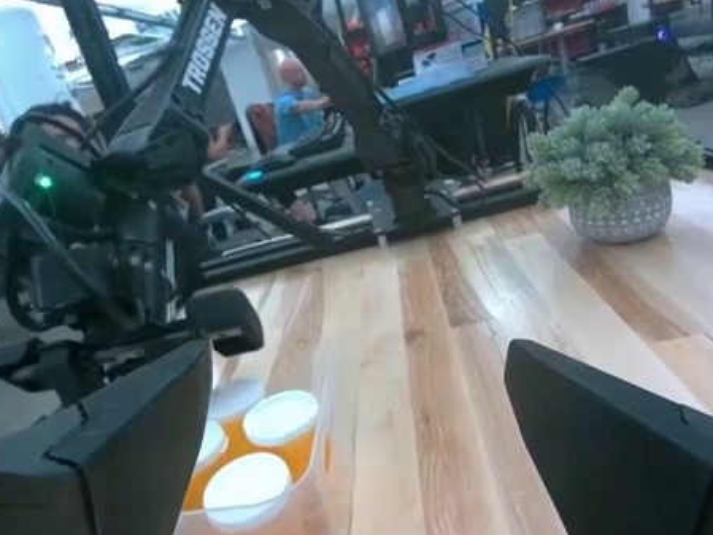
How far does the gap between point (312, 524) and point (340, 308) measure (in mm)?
302

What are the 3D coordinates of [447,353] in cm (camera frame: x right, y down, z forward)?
(7.6, 7.3, 44.9)

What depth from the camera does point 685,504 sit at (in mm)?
66

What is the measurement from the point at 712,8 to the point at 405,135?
4423 millimetres

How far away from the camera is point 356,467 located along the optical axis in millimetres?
350

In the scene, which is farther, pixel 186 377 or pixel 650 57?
pixel 650 57

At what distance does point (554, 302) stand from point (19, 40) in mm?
4321

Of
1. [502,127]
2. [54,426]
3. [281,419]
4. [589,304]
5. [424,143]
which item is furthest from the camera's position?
[502,127]

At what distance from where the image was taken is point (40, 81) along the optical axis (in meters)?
3.619

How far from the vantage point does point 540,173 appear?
1.690ft

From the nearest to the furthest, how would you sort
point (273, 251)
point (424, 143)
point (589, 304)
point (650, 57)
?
1. point (589, 304)
2. point (424, 143)
3. point (273, 251)
4. point (650, 57)

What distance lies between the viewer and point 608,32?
4.367 meters

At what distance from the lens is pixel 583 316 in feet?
1.464

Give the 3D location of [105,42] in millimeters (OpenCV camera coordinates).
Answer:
(-341, -307, 673)

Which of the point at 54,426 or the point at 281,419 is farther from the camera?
the point at 281,419

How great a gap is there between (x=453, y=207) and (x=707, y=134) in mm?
3535

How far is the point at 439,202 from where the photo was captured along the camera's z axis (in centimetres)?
77.2

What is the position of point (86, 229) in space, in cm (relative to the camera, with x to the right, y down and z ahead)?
(-18.9, -2.7, 34.4)

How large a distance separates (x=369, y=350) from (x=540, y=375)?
1.307ft

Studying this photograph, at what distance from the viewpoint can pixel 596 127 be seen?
0.489 meters

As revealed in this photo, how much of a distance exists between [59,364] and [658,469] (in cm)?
34.2

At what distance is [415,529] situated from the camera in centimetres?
29.3

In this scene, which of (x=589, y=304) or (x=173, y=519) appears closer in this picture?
(x=173, y=519)
